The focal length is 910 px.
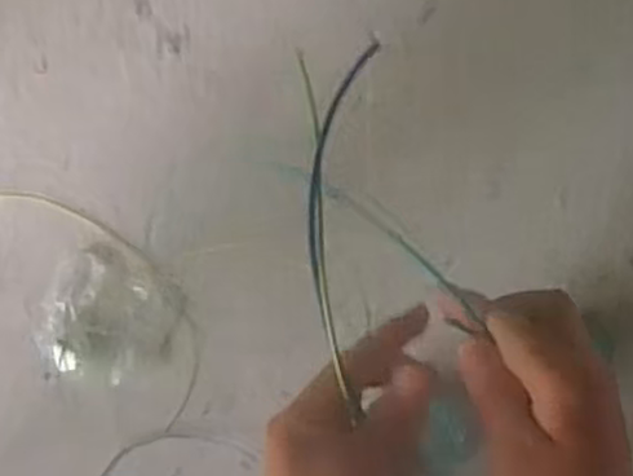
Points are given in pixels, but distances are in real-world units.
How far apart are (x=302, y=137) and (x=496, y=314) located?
50.44 inches

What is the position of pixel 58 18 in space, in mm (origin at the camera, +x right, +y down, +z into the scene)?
(-453, -384, 1733)

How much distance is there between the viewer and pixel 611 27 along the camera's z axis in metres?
1.643

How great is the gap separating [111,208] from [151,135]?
0.152m

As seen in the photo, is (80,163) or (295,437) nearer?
(295,437)

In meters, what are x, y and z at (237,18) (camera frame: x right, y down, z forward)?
(-0.139, -0.393, 1.735)

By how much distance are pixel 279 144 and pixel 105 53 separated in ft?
1.141

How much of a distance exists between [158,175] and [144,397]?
1.263 feet

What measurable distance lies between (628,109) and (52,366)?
1.101 meters

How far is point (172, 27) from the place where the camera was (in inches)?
68.29

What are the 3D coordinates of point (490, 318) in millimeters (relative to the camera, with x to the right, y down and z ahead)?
(82, 38, 420)

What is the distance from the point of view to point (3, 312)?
5.282ft

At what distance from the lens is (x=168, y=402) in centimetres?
155.6

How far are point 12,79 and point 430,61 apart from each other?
2.404 ft

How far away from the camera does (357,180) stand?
1669 mm

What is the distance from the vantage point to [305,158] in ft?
5.449

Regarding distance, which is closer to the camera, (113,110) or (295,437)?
(295,437)

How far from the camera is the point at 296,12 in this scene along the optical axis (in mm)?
1723

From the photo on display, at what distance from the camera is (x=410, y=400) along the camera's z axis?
0.429 meters

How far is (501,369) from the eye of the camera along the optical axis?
1.351ft
